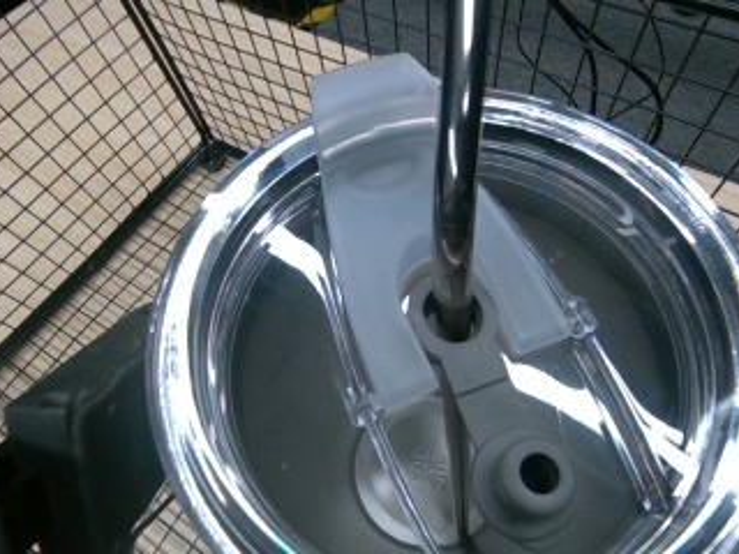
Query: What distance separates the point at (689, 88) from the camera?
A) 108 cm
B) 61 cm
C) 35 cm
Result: A
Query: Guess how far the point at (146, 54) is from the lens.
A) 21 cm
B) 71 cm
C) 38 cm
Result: C
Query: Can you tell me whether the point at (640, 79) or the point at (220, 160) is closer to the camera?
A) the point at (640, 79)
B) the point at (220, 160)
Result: B
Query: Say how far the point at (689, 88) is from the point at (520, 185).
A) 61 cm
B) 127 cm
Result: B
